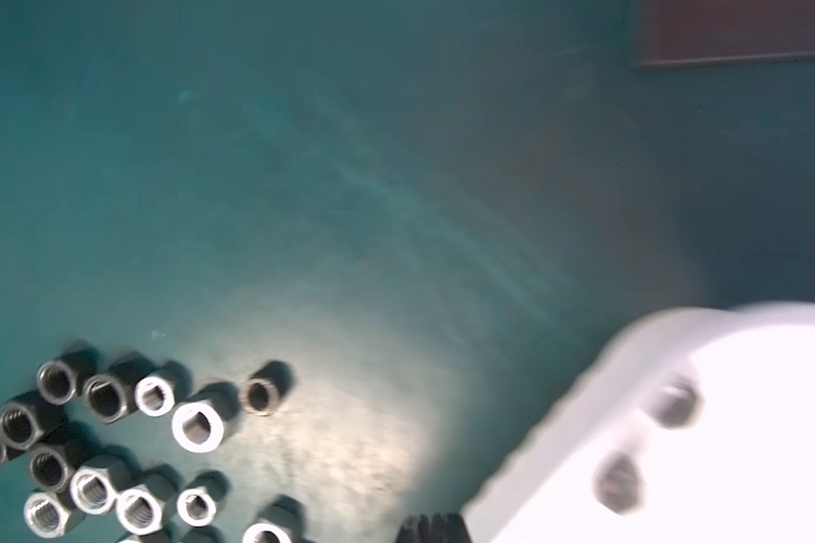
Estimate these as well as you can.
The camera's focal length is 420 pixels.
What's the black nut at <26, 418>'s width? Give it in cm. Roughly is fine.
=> Probably around 3 centimeters.
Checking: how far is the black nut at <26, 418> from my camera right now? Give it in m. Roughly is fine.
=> Looks like 0.22 meters.
